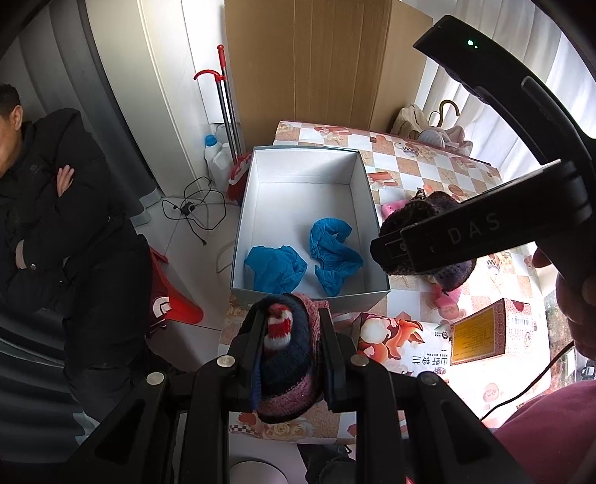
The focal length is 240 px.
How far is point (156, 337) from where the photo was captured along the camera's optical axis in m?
0.811

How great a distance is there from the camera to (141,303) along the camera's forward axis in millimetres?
432

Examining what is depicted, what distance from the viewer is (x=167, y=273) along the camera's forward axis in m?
0.963

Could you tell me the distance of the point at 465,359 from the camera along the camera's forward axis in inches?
10.04

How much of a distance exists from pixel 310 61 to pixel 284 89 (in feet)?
0.570

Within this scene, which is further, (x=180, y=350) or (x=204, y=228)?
(x=204, y=228)

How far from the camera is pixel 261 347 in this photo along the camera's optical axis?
81mm

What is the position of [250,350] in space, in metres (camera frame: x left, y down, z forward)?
(0.017, 0.039, 0.077)

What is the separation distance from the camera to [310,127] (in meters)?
0.605

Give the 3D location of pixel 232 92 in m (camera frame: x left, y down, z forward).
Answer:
(0.291, -0.687, 0.890)

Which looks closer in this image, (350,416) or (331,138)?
(350,416)

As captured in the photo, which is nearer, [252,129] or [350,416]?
[350,416]

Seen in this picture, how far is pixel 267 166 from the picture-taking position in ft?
1.489

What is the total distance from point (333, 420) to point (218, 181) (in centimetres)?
113.6

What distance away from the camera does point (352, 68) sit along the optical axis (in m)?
0.577

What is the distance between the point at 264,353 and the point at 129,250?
541 mm

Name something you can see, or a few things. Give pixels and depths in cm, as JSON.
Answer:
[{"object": "smaller navy-pink knit", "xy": [287, 360], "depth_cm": 7.6}]

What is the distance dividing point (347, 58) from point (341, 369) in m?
0.797
